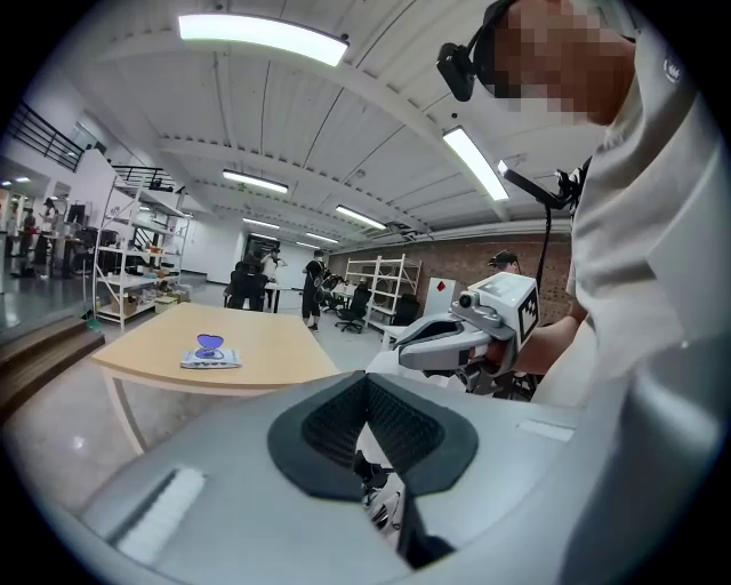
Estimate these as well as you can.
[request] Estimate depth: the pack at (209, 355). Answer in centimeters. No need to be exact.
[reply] 51 cm
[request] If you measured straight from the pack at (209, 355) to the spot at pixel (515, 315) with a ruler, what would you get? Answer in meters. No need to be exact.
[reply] 0.88 m
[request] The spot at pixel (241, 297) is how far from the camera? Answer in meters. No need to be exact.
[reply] 2.22 m
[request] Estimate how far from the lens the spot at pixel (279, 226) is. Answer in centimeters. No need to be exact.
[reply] 536 cm
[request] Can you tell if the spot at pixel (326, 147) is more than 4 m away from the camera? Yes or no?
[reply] no
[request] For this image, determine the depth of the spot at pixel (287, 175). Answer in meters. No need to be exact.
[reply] 2.61 m
